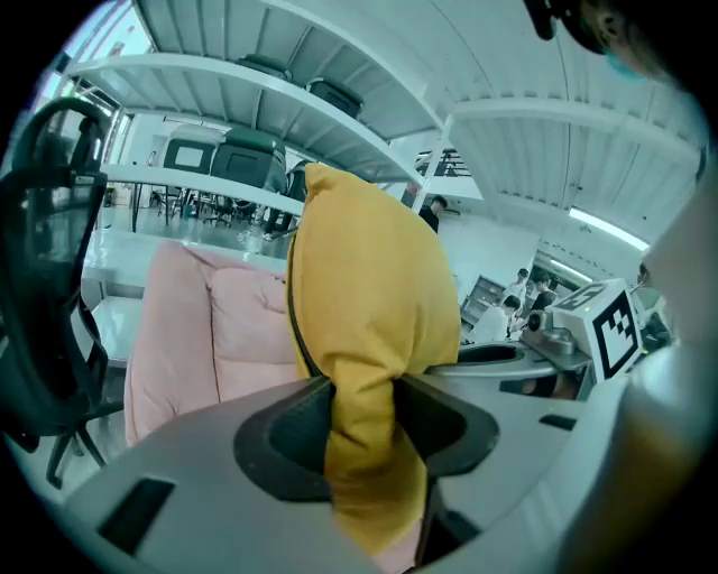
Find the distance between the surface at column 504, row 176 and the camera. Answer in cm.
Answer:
about 181.7 centimeters
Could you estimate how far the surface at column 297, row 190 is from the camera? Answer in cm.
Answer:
about 71.1 centimeters
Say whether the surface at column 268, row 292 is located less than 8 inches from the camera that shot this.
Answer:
no
